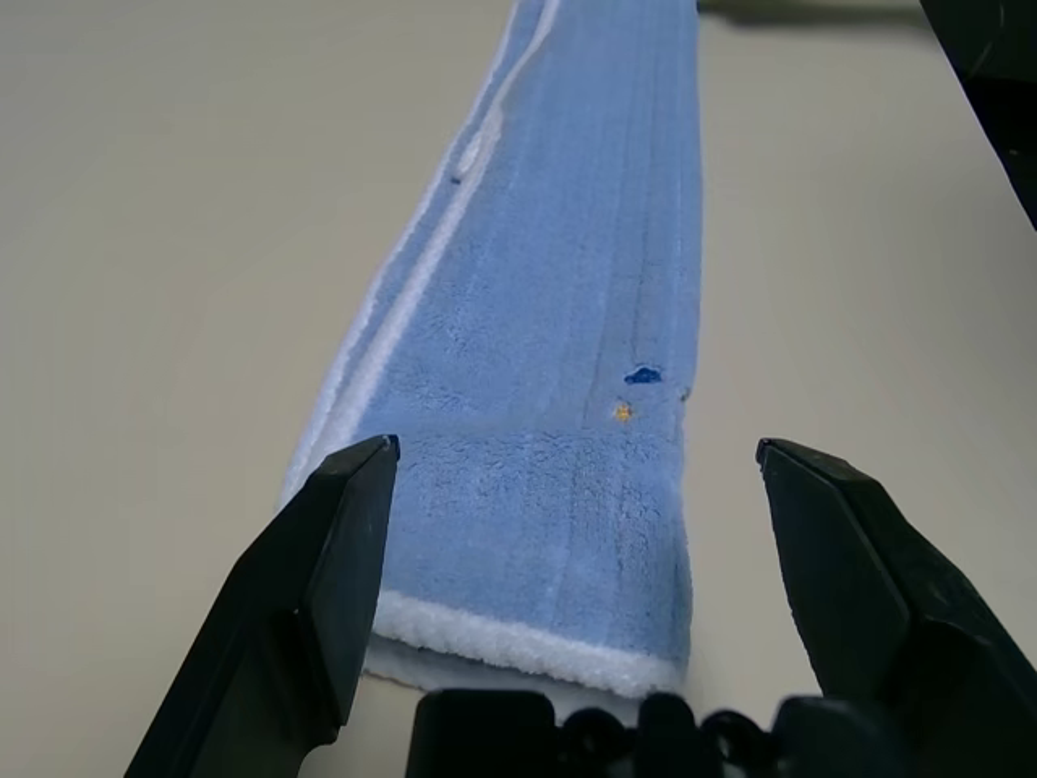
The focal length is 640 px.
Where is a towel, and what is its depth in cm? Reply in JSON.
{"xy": [524, 336], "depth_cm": 20.9}
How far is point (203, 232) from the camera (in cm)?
25.0
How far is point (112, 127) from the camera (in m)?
0.30
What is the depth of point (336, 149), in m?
0.29
